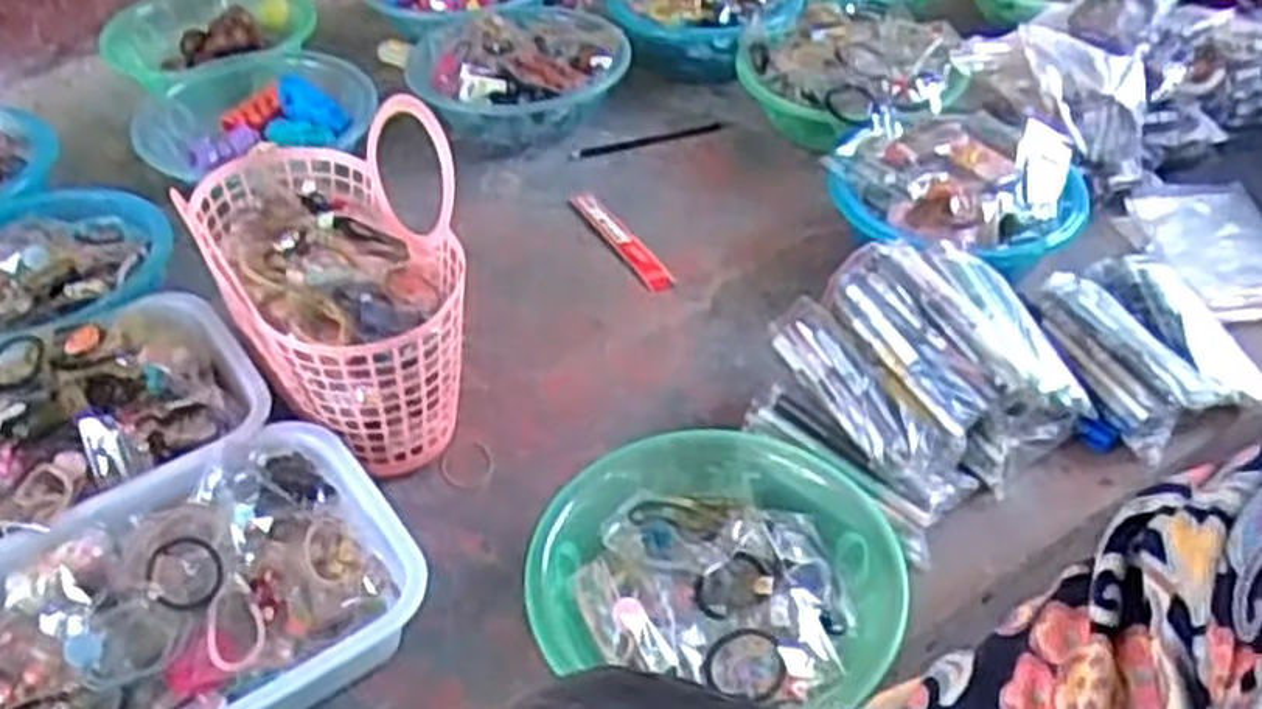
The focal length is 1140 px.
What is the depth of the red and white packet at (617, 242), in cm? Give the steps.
Opposite edges: (579, 193), (667, 289)
Physical size ~ 12.7 cm
Apparent size = sqrt((667 - 579)**2 + (289 - 193)**2) = 130 px
Depth = focal length * physical size / apparent size = 1140 * 12.7 / 130 = 111.4 cm
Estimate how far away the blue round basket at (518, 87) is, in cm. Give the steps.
Opposite edges: (414, 94), (631, 46)
Physical size ~ 25.1 cm
Apparent size = sqrt((631 - 414)**2 + (94 - 46)**2) = 222 px
Depth = focal length * physical size / apparent size = 1140 * 25.1 / 222 = 128.9 cm
